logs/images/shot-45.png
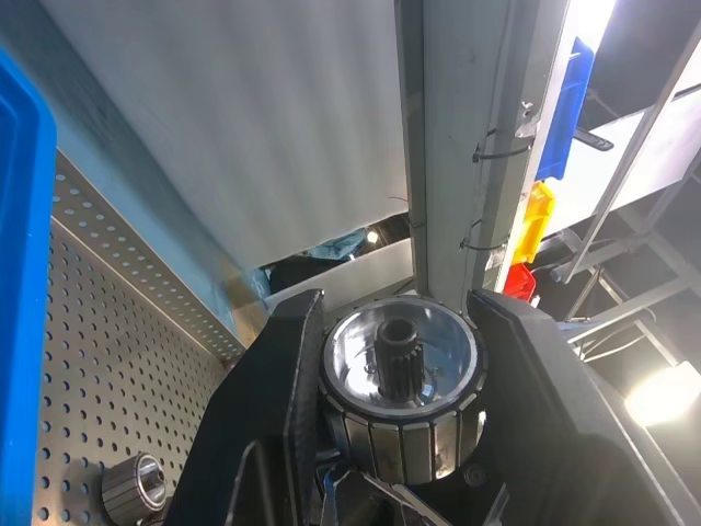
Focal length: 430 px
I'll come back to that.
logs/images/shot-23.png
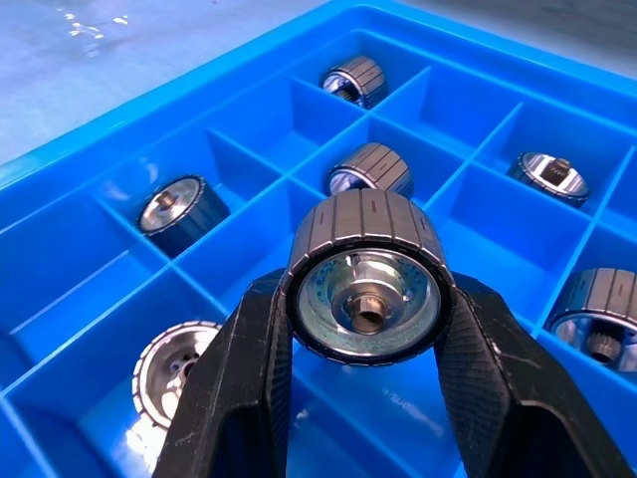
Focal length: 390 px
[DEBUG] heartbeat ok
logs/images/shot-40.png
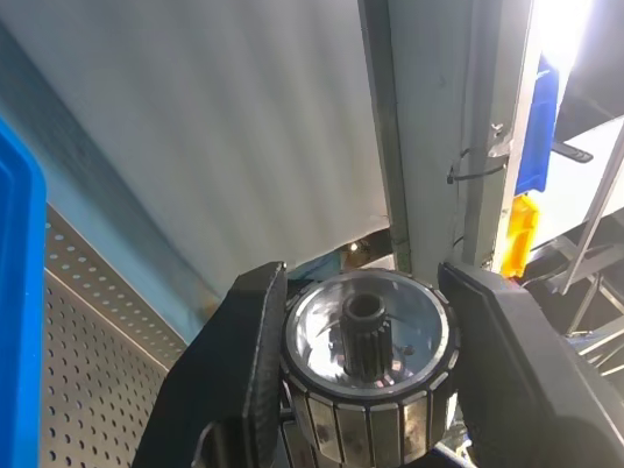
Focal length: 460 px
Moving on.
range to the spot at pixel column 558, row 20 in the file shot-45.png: 14 inches
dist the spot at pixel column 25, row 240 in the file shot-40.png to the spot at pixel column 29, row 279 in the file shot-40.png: 1 inch
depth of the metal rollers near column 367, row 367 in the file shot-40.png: 3 inches
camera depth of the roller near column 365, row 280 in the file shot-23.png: 3 inches
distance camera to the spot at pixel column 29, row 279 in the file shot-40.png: 9 inches
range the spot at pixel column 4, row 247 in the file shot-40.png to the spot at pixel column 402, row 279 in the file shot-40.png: 9 inches
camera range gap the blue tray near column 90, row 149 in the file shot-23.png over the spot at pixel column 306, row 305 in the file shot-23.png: 2 inches
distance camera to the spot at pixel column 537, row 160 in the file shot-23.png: 7 inches
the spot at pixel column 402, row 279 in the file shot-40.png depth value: 4 inches
